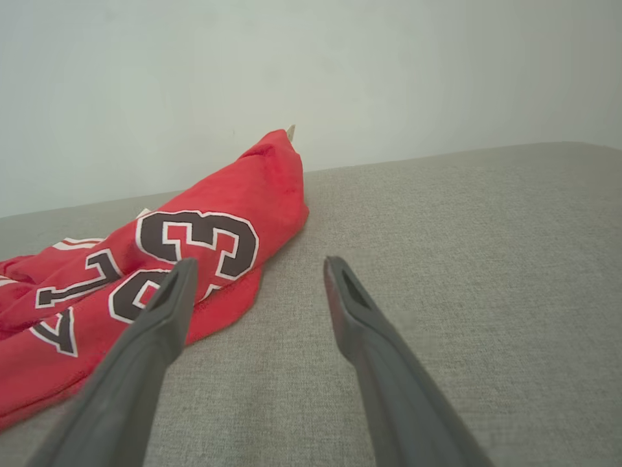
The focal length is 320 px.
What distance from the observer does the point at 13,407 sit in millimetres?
152

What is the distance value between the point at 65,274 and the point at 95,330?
0.046 meters

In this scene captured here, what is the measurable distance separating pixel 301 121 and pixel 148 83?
264mm

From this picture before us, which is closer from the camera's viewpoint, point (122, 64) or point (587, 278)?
point (587, 278)

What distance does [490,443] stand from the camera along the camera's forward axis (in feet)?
0.443

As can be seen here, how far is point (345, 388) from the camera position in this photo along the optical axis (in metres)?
0.162

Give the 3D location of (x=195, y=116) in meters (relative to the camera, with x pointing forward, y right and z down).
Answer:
(0.537, -0.198, -0.202)

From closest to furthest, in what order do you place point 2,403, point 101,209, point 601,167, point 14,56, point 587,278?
point 2,403 → point 587,278 → point 601,167 → point 101,209 → point 14,56

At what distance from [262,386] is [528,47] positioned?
587 mm

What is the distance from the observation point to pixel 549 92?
20.53 inches

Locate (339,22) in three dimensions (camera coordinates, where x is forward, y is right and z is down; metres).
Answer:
(0.480, 0.040, -0.305)

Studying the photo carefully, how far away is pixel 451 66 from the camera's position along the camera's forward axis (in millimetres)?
507

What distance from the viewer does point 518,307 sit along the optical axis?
0.193 metres

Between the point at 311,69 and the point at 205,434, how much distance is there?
51.0 cm

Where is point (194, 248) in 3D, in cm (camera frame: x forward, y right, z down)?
(19.2, -7.4, 0.9)

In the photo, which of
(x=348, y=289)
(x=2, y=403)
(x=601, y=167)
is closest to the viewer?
(x=348, y=289)

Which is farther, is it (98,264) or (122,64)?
(122,64)

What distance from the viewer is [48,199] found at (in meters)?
0.608

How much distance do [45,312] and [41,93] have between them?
0.548 metres

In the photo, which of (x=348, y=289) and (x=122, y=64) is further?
(x=122, y=64)

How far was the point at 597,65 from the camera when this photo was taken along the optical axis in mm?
502

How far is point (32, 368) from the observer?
16.1 centimetres

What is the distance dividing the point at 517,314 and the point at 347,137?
16.80 inches
